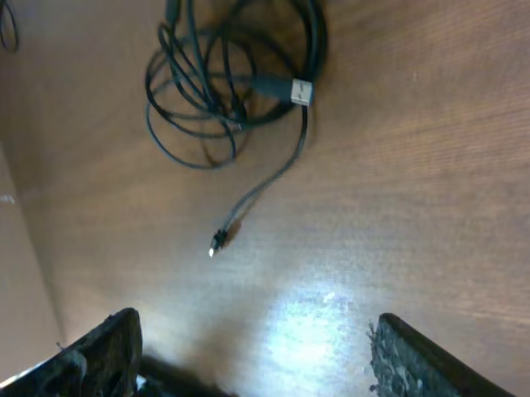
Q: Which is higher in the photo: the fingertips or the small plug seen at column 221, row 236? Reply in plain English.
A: The small plug seen at column 221, row 236 is higher in the photo.
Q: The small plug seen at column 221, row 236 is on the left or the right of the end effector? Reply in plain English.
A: Confirmed: left.
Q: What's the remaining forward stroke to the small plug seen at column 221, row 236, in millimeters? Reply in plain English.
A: 214 millimetres.
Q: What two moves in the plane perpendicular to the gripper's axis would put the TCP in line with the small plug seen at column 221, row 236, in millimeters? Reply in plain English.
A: Shift 38 millimetres to the left and 99 millimetres down.
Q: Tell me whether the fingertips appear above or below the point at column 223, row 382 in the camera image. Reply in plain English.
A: The fingertips appear above the point at column 223, row 382 in the camera image.
